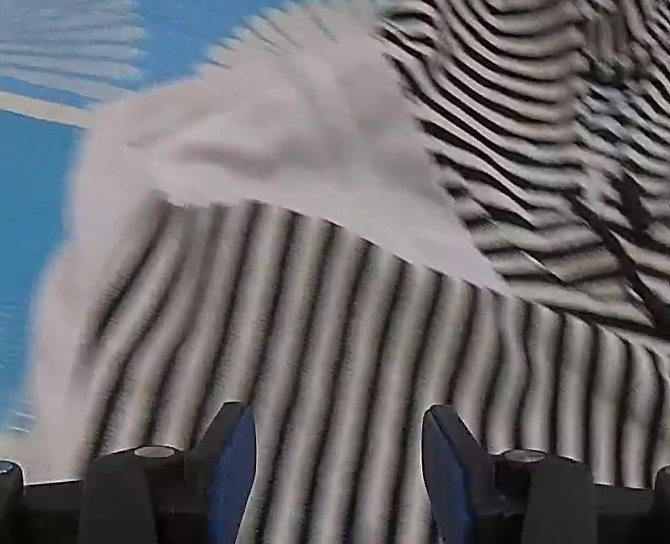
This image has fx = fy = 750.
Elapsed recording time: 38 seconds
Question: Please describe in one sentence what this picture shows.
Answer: The picture shows black-and-white striped fabric and a plain pale fabric lying on a blue patterned surface, with two dark gripper fingers with blue inner faces at the bottom edge.

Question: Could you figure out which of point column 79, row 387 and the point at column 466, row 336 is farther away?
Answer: point at column 466, row 336

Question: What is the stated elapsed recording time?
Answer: 38 seconds

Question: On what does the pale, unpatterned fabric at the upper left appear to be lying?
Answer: It appears to be lying on a blue patterned surface.

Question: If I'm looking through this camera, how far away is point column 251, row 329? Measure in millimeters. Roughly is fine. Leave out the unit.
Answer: 272

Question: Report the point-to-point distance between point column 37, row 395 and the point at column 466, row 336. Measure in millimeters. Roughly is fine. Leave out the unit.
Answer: 164

